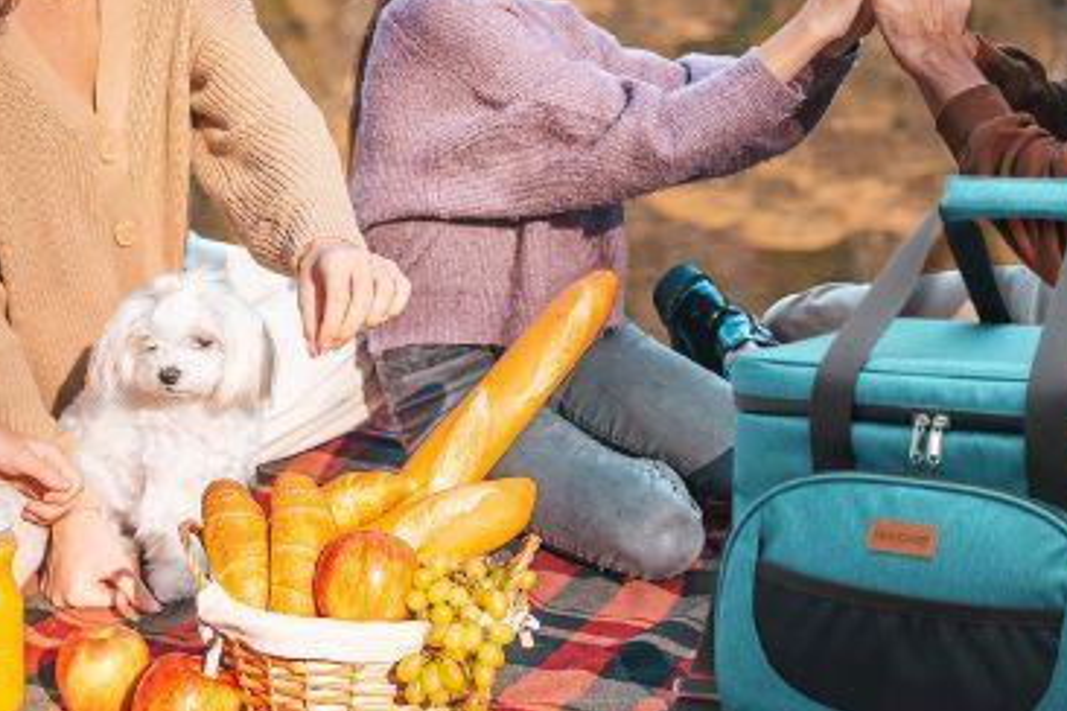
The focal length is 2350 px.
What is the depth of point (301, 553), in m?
2.39
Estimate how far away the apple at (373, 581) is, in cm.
229.5
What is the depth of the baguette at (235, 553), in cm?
241.0
